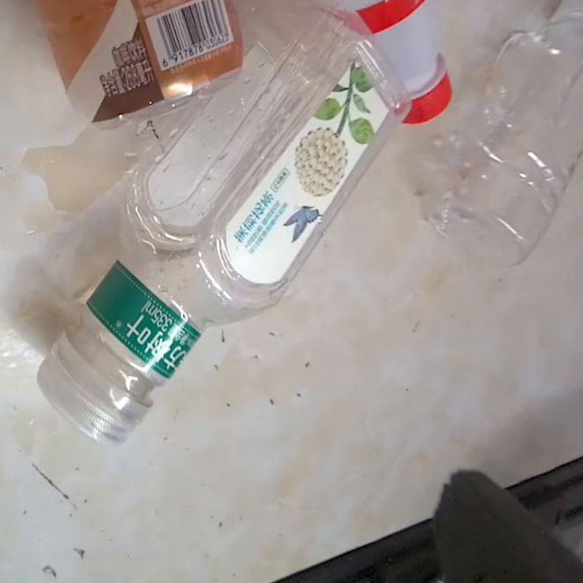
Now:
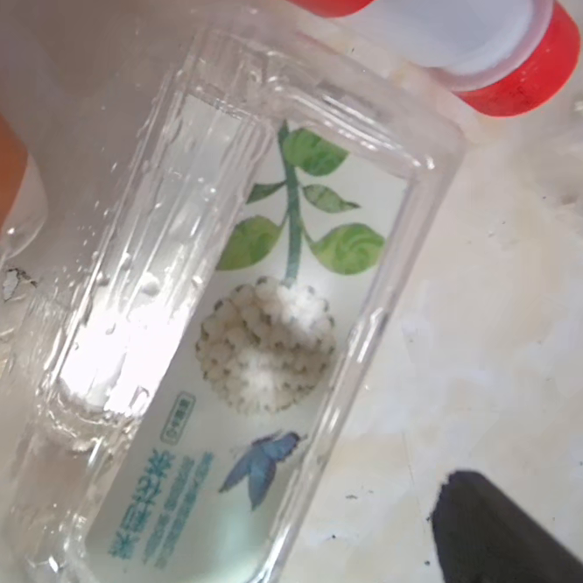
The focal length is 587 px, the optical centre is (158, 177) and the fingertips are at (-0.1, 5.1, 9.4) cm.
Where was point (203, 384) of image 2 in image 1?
[293, 168]
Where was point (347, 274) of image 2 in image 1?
[357, 142]
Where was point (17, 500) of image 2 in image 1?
[203, 190]
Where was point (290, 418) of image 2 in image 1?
[318, 202]
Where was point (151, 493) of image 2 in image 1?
[259, 212]
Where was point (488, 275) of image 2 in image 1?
[371, 223]
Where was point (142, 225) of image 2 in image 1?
[284, 86]
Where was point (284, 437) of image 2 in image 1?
[313, 210]
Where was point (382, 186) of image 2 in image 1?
[380, 107]
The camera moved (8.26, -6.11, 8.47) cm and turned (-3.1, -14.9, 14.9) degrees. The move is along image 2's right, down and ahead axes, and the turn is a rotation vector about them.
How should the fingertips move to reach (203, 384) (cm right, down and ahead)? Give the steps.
Match in image 1: (293, 168)
Lens distortion: small
Corrected for the turn = (293, 168) rotated by (3.1, 14.9, -14.9) degrees = (455, 75)
Parallax in y = 75 - 384 = -309 px
Pixels from centre = 75 - 177 = -102 px
Depth = (focal length * move down - pixels from centre * move ahead) / parallax = (587 * (-6.11) - (-102) * 8.47) / (-309) = (-3586.57 - (-863.94)) / (-309) = -2722.63 / (-309) = 8.8 cm
Right of the camera: about 0.7 cm
Down from the camera: about 2.9 cm
From the fingertips = (right, down, depth) - fingertips = (0.7, 2.9, 8.8) - (-0.1, 5.1, 9.4) = (0.8, -2.2, -0.6) cm
Between the fingers? no
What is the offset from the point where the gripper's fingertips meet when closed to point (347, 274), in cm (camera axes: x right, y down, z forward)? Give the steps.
Match in image 1: (357, 142)
Lens distortion: small
Corrected for the turn = (357, 142) rotated by (3.1, 14.9, -14.9) degrees = (525, 24)
Parallax in y = 24 - 274 = -250 px
Pixels from centre = 24 - 177 = -153 px
Depth = (focal length * move down - pixels from centre * move ahead) / parallax = (587 * (-6.11) - (-153) * 8.47) / (-250) = (-3586.57 - (-1295.91)) / (-250) = -2290.66 / (-250) = 9.2 cm
Right of the camera = (x - centre x) * depth / focal length = (347 - 158) * 9.2 / 587 = 3.0 cm
Down from the camera = (y - centre y) * depth / focal length = (274 - 177) * 9.2 / 587 = 1.5 cm
From the fingertips = (right, down, depth) - fingertips = (3.0, 1.5, 9.2) - (-0.1, 5.1, 9.4) = (3.1, -3.6, -0.2) cm
Between the fingers? no
